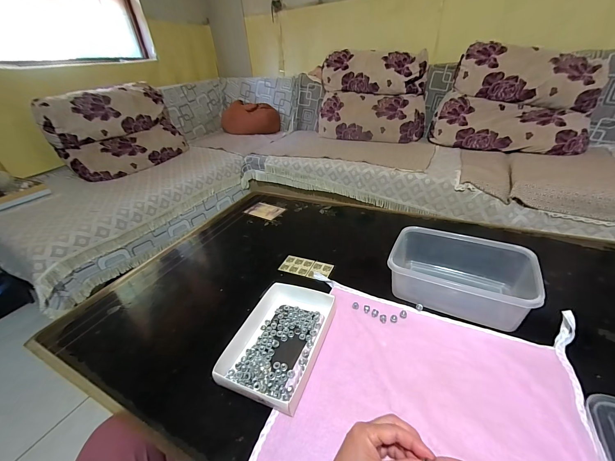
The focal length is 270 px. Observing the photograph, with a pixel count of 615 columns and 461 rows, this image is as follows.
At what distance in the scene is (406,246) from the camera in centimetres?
61.5

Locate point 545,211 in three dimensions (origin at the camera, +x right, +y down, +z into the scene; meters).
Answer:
(0.932, -0.074, 1.047)

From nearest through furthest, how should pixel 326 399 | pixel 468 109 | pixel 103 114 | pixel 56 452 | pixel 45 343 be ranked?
pixel 326 399
pixel 45 343
pixel 56 452
pixel 103 114
pixel 468 109

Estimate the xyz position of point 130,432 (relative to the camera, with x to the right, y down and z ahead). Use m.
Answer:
(-0.247, 0.282, 0.374)

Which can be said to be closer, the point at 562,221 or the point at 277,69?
the point at 562,221

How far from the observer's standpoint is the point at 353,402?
38.8cm

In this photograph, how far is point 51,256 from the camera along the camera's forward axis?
0.769 meters

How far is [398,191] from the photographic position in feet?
4.106

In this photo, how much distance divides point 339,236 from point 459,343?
0.390 metres

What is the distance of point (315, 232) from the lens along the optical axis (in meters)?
0.783

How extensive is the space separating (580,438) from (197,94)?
2.227 m

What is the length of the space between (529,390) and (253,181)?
151.4cm

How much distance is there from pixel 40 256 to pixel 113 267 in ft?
0.828

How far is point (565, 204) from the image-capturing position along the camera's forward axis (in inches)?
40.10

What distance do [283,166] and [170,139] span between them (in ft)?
2.066

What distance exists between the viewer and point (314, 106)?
190.5 centimetres

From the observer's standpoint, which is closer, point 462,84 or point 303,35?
point 462,84

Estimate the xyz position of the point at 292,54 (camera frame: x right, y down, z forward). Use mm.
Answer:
(-106, -1270, 1929)

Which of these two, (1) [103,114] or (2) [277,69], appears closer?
(1) [103,114]

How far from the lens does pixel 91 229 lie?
2.936 feet

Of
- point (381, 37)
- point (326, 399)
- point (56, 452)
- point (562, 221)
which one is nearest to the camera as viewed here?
point (326, 399)

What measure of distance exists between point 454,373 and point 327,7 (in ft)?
6.995

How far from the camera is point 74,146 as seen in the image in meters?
1.055
